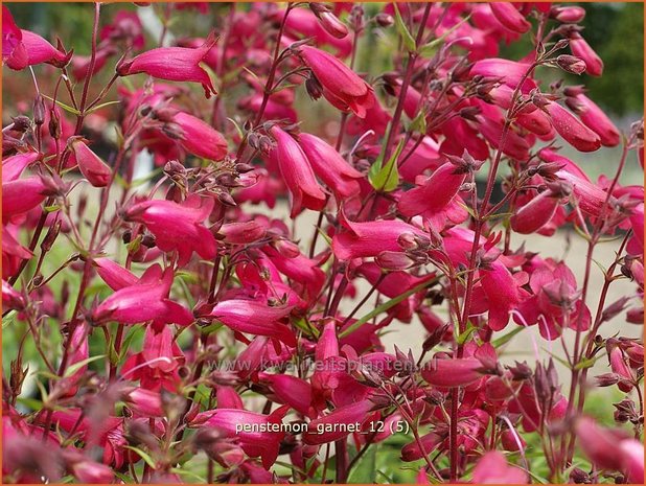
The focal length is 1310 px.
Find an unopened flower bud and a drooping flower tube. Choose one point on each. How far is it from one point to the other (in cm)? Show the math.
Unopened flower bud: at (393, 260), depth ≈ 42.6 cm
Drooping flower tube: at (144, 302), depth ≈ 39.3 cm
Gap across the image ≈ 7.7 cm
Depth gap = 42.6 - 39.3 = 3.3 cm
Straight-line distance = √(gap across the image² + depth gap²) = √(7.7² + 3.3²) = 8.4 cm
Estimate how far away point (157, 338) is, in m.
0.422
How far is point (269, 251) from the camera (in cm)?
45.2
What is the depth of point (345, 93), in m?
0.456
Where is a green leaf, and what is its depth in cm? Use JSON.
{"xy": [386, 306], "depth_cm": 46.2}
